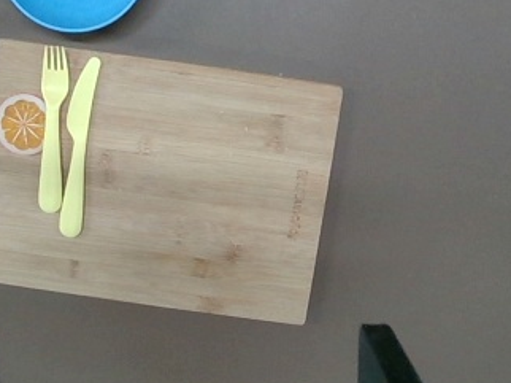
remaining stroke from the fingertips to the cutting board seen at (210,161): 0.426 metres
